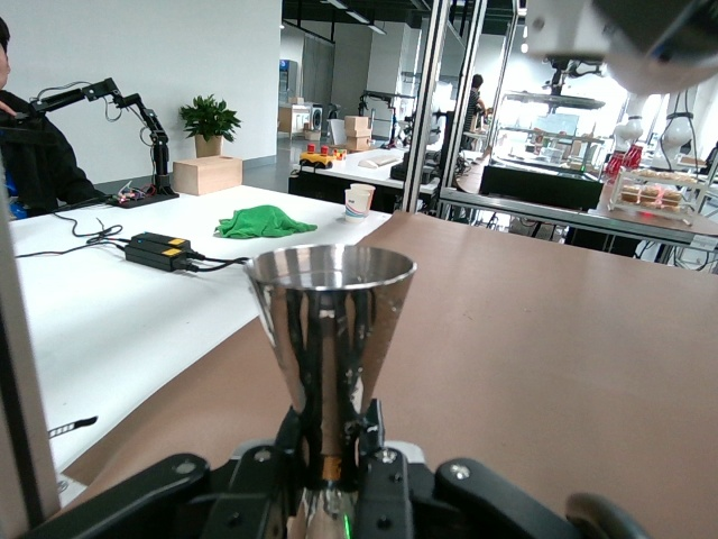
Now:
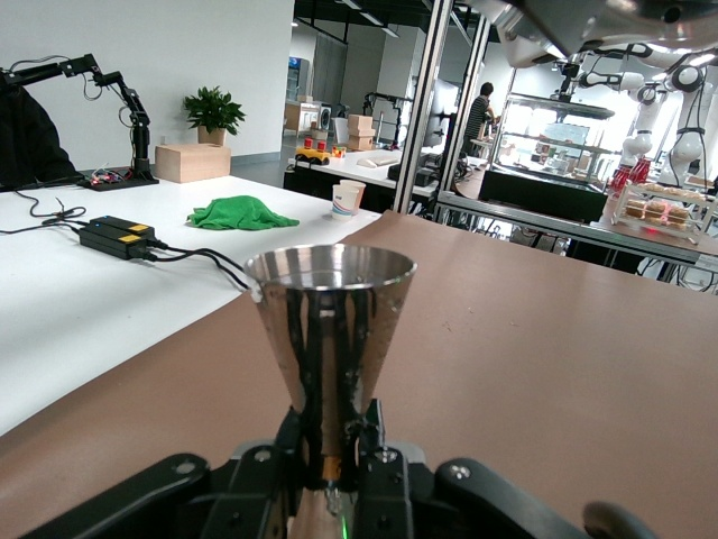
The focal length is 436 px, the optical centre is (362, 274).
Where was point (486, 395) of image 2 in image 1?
[510, 373]
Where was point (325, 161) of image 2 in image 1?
[329, 164]
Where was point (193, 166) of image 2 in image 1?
[209, 179]
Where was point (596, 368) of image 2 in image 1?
[604, 345]
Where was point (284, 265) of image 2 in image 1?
moved
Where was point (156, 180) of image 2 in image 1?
[176, 194]
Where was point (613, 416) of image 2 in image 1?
[622, 384]
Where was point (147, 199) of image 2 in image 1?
[171, 212]
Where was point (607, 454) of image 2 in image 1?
[619, 416]
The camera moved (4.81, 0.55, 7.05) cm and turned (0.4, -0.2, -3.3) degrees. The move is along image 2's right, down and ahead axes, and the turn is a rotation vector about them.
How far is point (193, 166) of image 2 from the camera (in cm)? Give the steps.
Match in image 1: (209, 179)
Lens distortion: small
Corrected for the turn = (209, 179) rotated by (-0.4, 0.2, 3.3) degrees = (217, 174)
Disparity in x = 217 - 193 = 24 px
Pixels from centre = 217 - 362 = -145 px
Depth = (focal length * move right - pixels from centre * move ahead) / disparity = (436 * 4.81 - (-145) * 7.05) / 24 = (2097.16 - (-1022.25)) / 24 = 3119.41 / 24 = 130.0 cm
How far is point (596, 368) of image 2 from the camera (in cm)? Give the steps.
Match in image 1: (604, 345)
Lens distortion: small
Corrected for the turn = (604, 345) rotated by (-0.4, 0.2, 3.3) degrees = (602, 362)
Disparity in x = 602 - 596 = 6 px, too small to triangulate
Depth by eye ~ 62.4 cm
